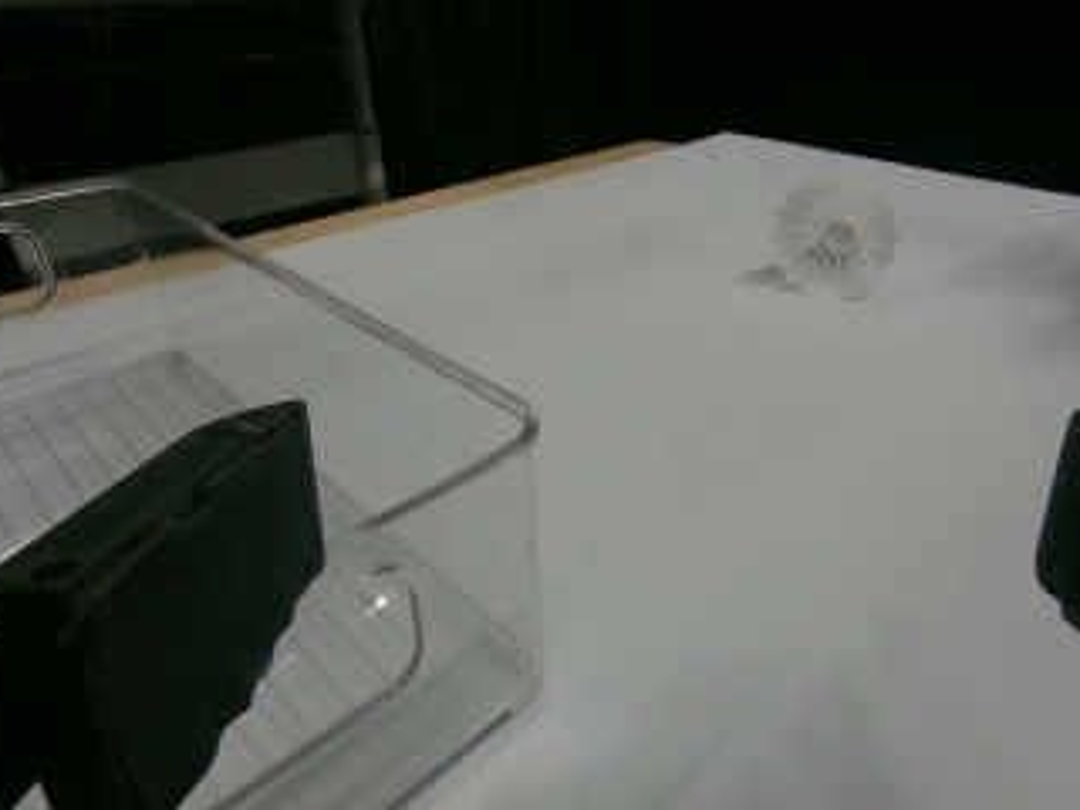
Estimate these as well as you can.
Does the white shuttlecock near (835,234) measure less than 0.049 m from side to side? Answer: no
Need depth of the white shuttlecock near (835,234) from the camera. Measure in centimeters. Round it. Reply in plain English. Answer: The white shuttlecock near (835,234) lies at roughly 39 cm from the camera.
